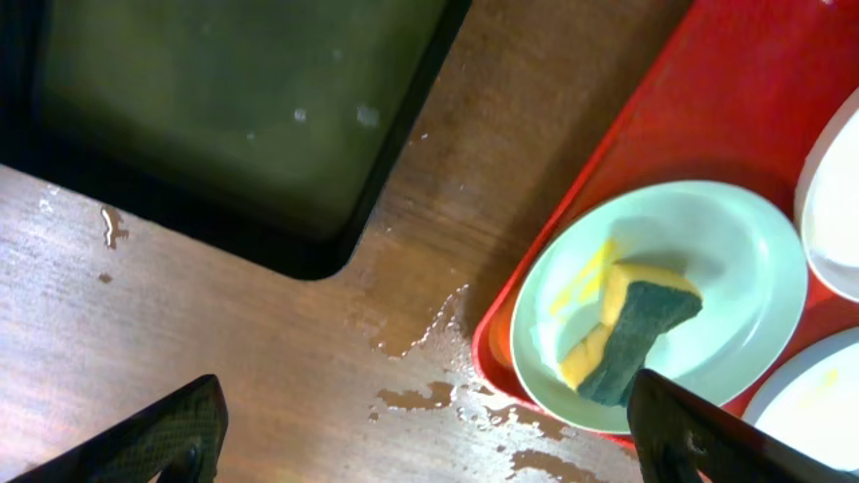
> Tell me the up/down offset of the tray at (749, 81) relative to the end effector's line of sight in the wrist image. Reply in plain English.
You need 4.8cm up.
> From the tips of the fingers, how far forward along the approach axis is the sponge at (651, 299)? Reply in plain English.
Looks like 14.7cm.
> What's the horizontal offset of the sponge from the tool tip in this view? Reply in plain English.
About 13.2cm right.
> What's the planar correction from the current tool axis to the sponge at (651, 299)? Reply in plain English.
Go 13.2cm right and 7.2cm down.
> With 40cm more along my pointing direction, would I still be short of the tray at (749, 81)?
No.
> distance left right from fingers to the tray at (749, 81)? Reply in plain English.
It's 17.5cm right.
